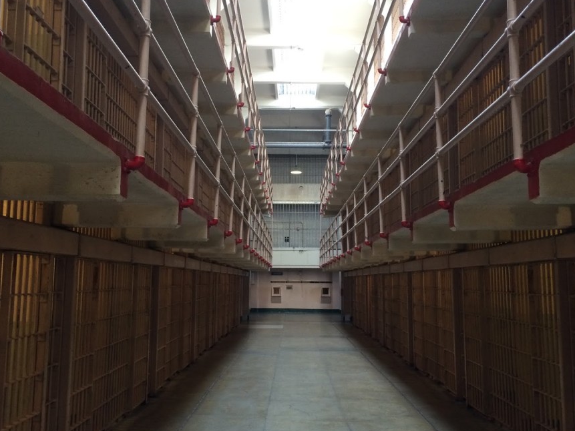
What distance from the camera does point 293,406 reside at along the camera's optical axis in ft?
23.4

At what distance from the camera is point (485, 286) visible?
21.7 feet

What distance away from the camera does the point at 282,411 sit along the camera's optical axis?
22.6 ft

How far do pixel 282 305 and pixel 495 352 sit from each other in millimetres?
19315

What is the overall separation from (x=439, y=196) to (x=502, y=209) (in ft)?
1.59

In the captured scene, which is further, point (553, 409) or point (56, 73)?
point (553, 409)

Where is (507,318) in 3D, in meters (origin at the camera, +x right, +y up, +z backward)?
(2.31, -1.08, -5.97)

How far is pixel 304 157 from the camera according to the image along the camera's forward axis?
79.0 feet

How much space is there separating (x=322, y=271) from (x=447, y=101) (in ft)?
69.3

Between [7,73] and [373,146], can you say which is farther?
[373,146]

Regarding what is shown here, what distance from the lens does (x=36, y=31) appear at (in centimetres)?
340

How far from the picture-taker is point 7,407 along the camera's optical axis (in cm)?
395

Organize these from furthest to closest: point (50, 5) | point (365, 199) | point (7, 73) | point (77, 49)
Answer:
point (365, 199), point (50, 5), point (77, 49), point (7, 73)

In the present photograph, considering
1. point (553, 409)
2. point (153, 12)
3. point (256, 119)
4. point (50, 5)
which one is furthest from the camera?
point (256, 119)

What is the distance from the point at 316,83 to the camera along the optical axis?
676 inches

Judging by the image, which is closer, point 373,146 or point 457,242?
point 457,242

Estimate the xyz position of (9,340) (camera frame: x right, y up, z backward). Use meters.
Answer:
(-1.94, -0.88, -3.96)

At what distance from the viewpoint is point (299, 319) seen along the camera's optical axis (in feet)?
71.4

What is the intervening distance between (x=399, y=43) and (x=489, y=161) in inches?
62.8

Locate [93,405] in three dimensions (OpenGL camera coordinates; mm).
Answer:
(-1866, -1837, -5457)

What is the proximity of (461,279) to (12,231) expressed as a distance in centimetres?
562

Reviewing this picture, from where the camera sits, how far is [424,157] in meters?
8.22

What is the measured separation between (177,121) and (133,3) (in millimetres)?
4943
